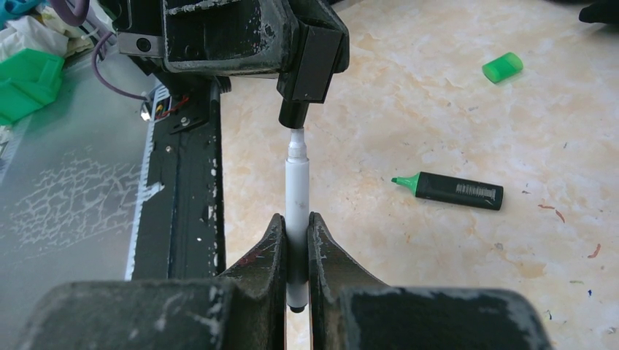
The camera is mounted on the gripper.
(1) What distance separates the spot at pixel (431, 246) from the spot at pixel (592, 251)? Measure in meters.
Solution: 0.119 meters
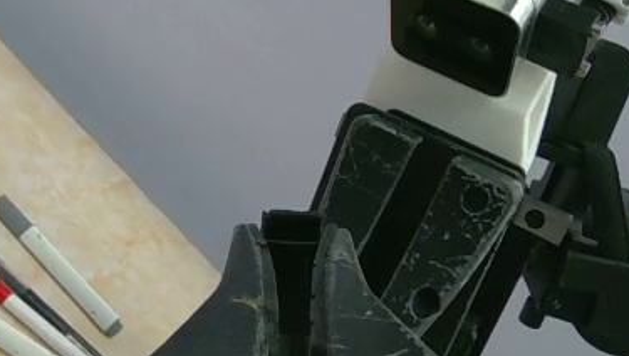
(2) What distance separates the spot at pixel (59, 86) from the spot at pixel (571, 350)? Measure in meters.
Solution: 0.572 meters
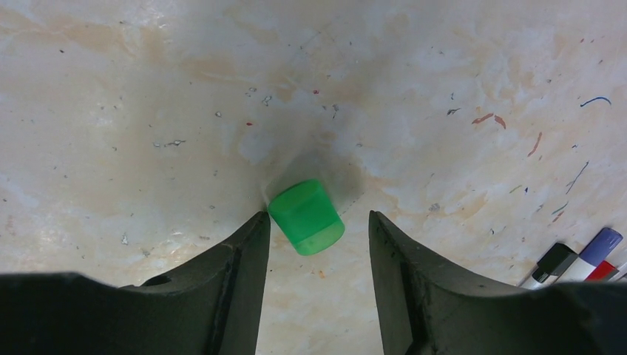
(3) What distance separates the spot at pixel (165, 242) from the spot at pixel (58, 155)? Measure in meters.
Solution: 0.054 meters
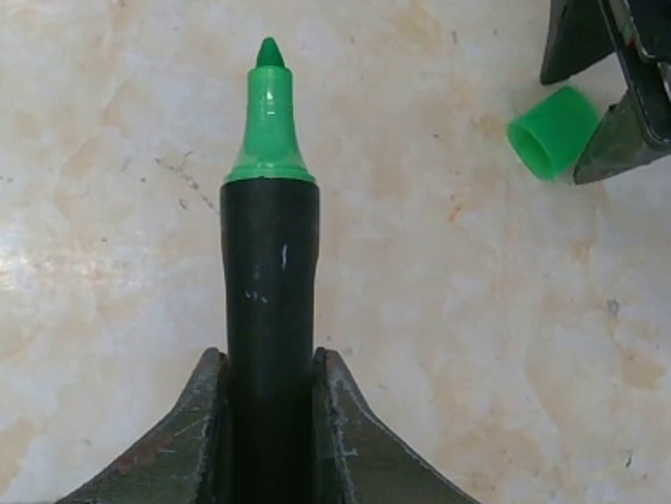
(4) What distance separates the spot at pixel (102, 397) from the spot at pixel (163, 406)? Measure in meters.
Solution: 0.020 meters
